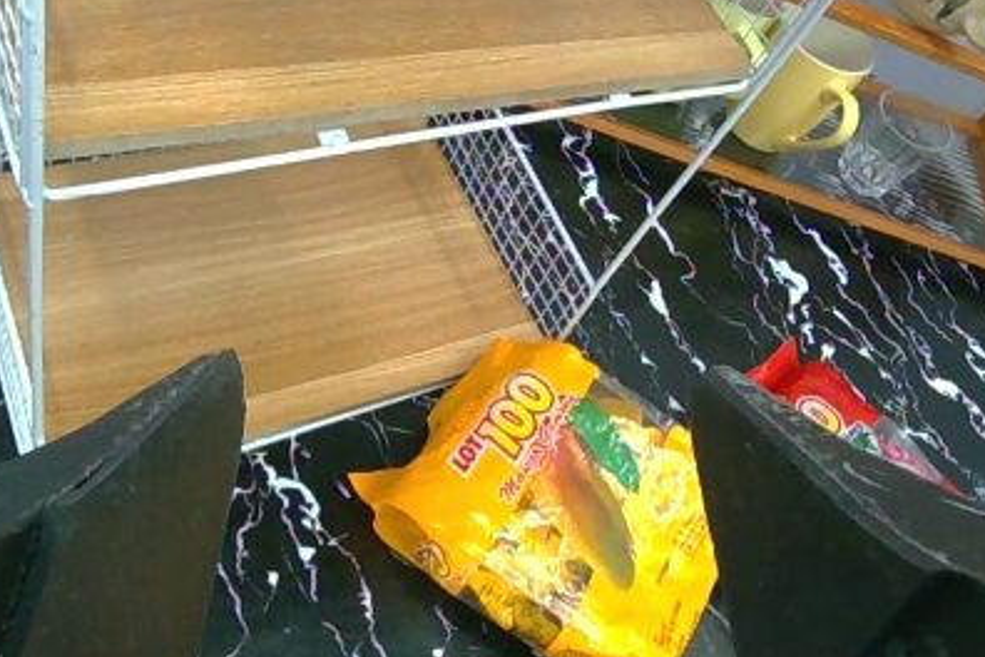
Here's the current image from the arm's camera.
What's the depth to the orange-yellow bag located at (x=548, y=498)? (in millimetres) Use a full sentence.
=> In camera coordinates, the orange-yellow bag located at (x=548, y=498) has a depth of 476 millimetres.
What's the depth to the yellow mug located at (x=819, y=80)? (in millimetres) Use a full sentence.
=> In camera coordinates, the yellow mug located at (x=819, y=80) has a depth of 700 millimetres.
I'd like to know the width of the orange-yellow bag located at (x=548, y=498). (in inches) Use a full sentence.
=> Measured across, the orange-yellow bag located at (x=548, y=498) comes to 6.8 inches.
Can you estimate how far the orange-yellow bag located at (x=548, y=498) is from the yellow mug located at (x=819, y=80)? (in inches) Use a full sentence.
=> The 3D distance between the yellow mug located at (x=819, y=80) and the orange-yellow bag located at (x=548, y=498) comes to 15.5 inches.
